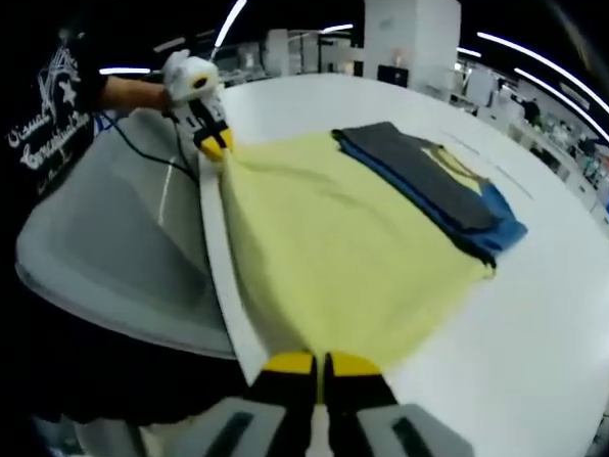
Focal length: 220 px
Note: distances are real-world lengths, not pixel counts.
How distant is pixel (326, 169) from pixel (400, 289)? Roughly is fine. 0.18 m
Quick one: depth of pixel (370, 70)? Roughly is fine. 2.51 m
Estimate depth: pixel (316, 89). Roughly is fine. 0.81 m
